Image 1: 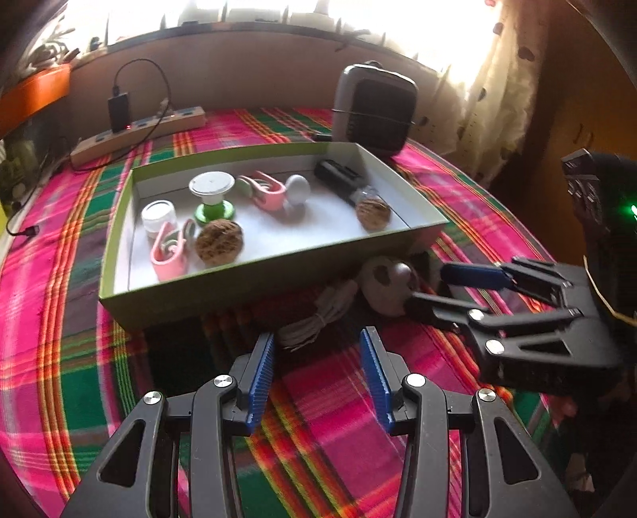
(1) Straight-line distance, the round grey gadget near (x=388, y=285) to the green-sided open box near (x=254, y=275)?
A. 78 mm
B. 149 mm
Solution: A
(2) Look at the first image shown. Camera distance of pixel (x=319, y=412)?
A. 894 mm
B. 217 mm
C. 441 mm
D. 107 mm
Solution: D
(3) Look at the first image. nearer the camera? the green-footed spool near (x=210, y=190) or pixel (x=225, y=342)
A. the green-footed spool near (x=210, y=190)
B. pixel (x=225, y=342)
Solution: B
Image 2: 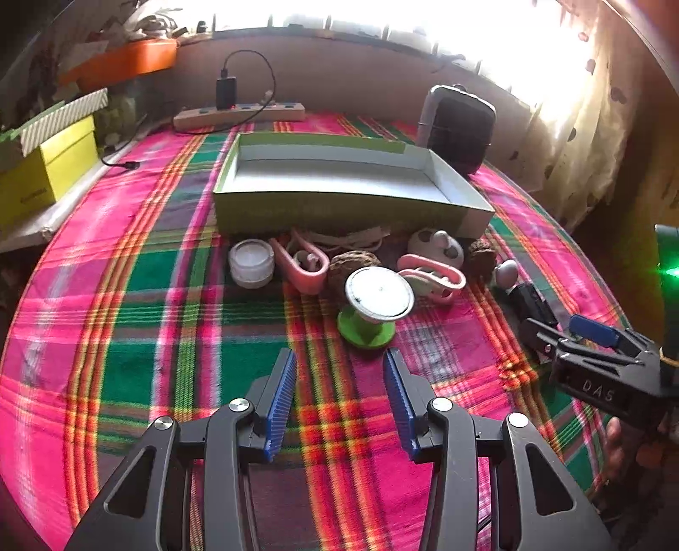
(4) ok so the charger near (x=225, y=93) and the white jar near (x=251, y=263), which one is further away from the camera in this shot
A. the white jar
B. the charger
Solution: B
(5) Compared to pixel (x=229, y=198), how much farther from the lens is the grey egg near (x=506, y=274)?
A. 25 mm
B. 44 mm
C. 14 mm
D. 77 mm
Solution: A
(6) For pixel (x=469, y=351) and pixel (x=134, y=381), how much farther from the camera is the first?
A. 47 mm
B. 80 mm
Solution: A
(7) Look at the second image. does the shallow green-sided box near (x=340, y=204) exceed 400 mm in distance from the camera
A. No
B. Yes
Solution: A
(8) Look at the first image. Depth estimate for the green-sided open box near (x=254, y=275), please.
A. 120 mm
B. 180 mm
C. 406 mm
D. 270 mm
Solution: A
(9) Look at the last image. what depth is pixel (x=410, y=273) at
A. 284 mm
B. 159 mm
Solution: B
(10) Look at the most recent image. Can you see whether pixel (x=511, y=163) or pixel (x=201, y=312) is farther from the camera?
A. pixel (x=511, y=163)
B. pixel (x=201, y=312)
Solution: A
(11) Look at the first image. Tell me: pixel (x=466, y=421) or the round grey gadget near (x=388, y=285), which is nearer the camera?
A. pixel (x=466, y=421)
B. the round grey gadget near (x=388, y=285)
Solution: A
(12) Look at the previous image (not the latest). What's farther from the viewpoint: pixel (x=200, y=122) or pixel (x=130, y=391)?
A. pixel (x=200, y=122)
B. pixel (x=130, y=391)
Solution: A
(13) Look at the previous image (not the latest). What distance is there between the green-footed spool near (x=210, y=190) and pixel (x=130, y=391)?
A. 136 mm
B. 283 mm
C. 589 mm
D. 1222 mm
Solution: A
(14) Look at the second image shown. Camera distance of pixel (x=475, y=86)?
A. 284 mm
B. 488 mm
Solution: B
